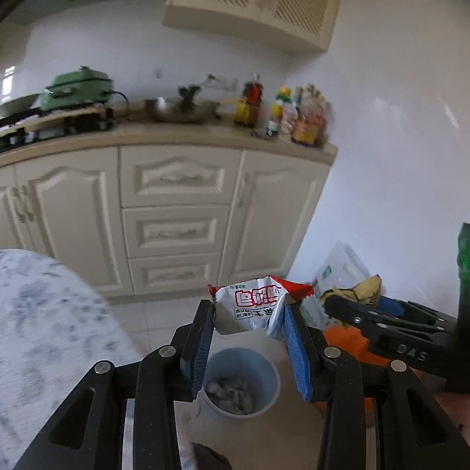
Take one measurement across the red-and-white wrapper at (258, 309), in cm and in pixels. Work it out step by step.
True span ≈ 2.7 cm
Edge pixels: (257, 328), (261, 278)
Span in pixels = √((261 - 257)² + (328 - 278)²) = 50 px
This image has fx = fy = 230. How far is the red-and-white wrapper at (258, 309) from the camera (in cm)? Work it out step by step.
Depth = focal length · true span / span in pixels = 230 · 2.7 / 50 = 12.4 cm
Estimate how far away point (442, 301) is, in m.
0.531
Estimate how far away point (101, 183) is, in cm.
62.5
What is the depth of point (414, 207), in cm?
61.4
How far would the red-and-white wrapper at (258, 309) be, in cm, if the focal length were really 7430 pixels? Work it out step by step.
Depth = focal length · true span / span in pixels = 7430 · 2.7 / 50 = 401.2 cm
